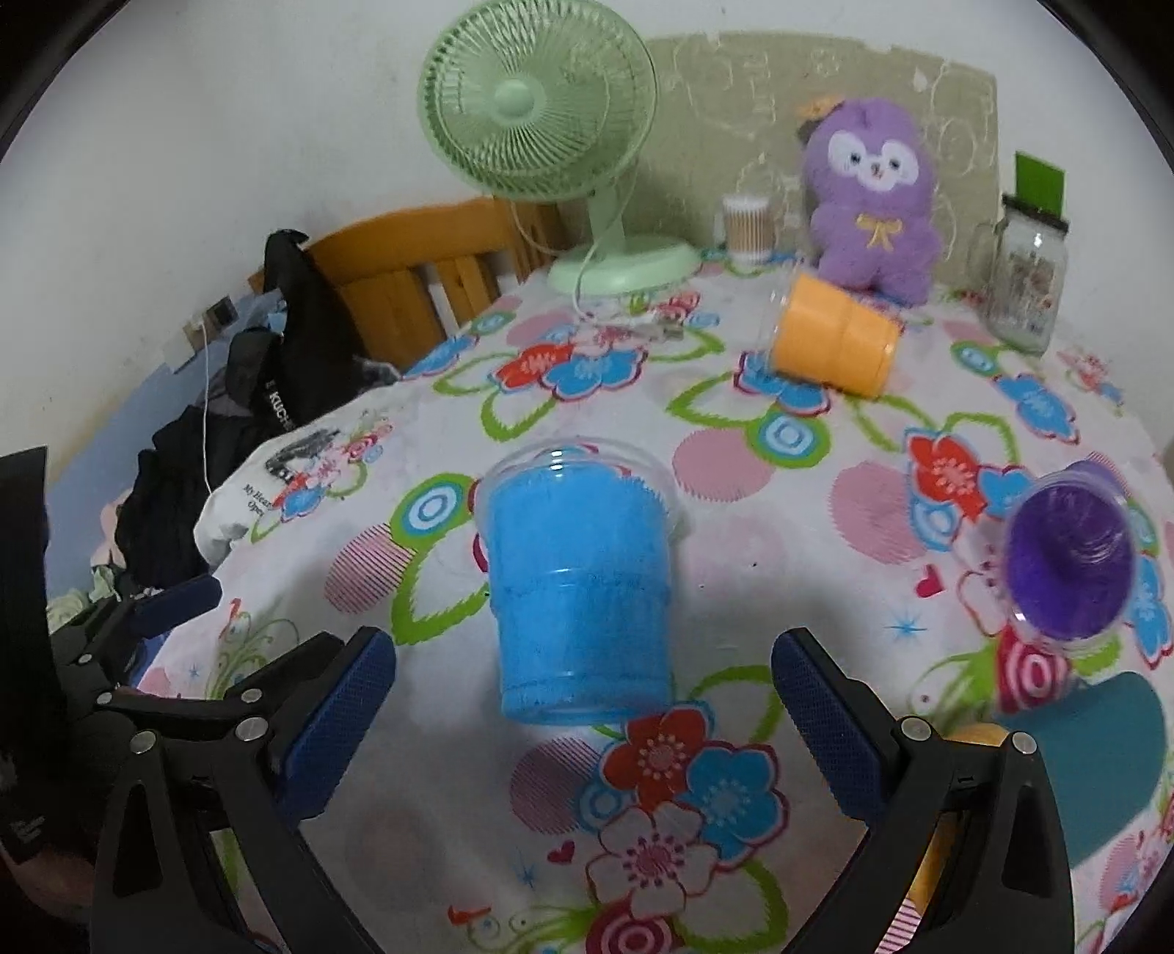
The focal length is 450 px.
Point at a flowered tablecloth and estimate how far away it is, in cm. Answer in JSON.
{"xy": [734, 529], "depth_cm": 19.8}
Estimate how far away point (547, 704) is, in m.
0.114
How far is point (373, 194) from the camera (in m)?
0.603
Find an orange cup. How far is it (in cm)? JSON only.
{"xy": [833, 338], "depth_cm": 21.5}
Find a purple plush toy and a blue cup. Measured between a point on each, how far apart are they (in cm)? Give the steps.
Purple plush toy: pixel (870, 199), depth ≈ 27.7 cm
Blue cup: pixel (580, 588), depth ≈ 12.6 cm
Difference in the image plane ≈ 39.5 cm
Depth difference = 27.7 - 12.6 = 15.1 cm
Straight-line distance = sqrt(difference in the image plane^2 + depth difference^2) = sqrt(39.5^2 + 15.1^2) = 42.3 cm
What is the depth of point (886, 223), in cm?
28.1
